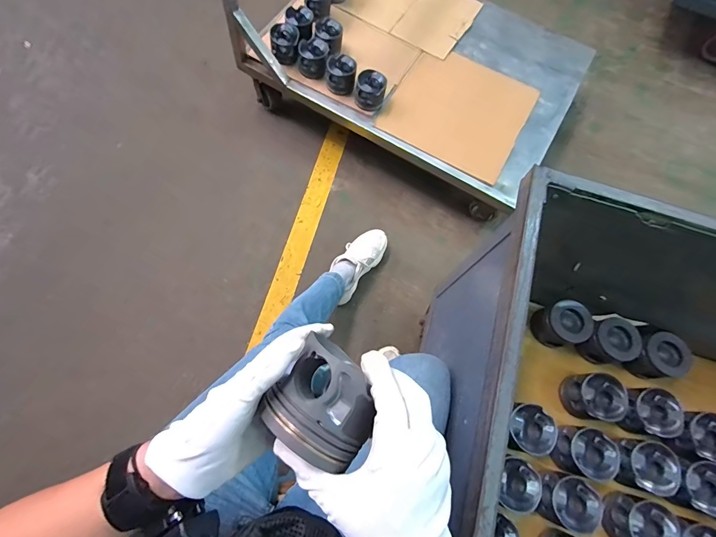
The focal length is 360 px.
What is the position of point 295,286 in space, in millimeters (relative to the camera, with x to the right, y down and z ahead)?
(-195, 57, 1115)

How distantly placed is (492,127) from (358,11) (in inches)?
24.26

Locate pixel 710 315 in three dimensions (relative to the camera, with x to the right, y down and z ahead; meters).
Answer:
(0.790, 0.107, 0.875)

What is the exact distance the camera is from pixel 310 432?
0.28 m

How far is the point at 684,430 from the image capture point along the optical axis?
0.73 m

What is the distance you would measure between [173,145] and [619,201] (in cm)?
119.3

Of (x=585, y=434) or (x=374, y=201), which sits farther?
(x=374, y=201)

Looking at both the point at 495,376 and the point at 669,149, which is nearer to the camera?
the point at 495,376

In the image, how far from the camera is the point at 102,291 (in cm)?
111.3

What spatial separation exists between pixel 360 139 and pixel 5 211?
3.861 feet

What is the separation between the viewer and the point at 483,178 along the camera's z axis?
3.561ft

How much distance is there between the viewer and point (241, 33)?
1.07 m

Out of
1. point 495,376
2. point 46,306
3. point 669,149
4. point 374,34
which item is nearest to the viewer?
point 495,376

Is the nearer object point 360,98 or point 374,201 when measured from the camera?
point 360,98

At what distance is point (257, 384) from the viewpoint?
0.26 m

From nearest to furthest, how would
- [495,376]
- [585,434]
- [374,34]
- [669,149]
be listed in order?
[495,376], [585,434], [374,34], [669,149]

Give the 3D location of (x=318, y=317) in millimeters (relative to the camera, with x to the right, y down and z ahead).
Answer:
(-97, 116, 856)

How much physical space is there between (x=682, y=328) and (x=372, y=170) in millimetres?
927

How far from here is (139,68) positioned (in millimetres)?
1470

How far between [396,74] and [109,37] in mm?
1145

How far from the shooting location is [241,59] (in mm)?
1144

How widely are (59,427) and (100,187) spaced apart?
0.72 meters

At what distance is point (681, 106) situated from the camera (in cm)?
140.0
